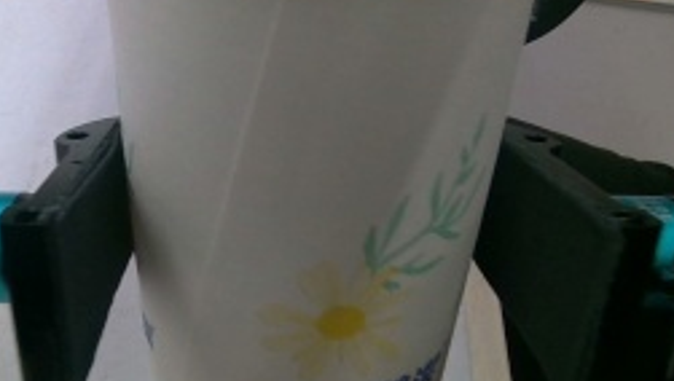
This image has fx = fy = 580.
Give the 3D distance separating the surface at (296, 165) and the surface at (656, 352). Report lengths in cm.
4.7 cm
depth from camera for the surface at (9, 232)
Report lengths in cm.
6.7 cm
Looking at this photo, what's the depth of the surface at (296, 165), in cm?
6.5 cm
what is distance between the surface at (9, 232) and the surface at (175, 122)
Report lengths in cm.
2.5 cm
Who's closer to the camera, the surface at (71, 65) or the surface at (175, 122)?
The surface at (175, 122)
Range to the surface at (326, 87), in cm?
6.0 cm
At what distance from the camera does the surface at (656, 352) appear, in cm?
7.4 cm
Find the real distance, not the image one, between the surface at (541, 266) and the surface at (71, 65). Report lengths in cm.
18.8 cm
